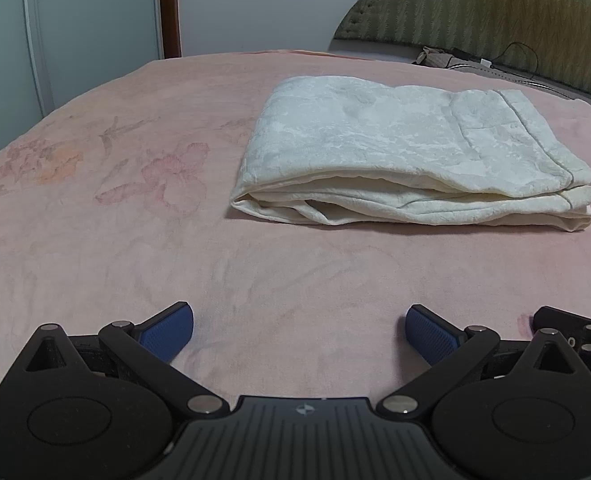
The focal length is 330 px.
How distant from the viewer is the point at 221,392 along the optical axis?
12.9cm

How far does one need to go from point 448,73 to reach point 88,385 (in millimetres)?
726

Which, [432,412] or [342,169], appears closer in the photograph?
[432,412]

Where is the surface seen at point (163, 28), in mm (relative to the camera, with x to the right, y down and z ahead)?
(-599, -937, 1189)

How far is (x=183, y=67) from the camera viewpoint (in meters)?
0.522

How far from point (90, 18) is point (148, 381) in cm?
116.7

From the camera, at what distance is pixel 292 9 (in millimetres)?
1185

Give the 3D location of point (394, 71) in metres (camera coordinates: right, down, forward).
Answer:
(0.174, -0.300, 0.524)

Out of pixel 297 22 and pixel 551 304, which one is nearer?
pixel 551 304

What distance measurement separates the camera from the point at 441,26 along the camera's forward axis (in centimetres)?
111.0

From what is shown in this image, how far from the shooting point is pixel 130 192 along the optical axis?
0.759 feet

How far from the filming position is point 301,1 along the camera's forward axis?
1.157 m

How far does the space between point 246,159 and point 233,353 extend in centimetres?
12.5

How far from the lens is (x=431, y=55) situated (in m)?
1.115

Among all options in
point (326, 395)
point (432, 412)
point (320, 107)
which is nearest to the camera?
point (432, 412)

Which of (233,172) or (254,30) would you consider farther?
(254,30)

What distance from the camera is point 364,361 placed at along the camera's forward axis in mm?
143

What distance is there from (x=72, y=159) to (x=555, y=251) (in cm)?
42.5

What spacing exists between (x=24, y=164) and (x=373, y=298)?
1.102 ft

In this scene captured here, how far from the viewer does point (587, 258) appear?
193mm

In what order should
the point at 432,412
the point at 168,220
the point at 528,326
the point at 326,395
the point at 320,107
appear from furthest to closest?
the point at 320,107
the point at 168,220
the point at 528,326
the point at 326,395
the point at 432,412

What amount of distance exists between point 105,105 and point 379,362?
0.441 metres

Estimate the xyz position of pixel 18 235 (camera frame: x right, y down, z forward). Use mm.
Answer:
(-204, -2, 183)
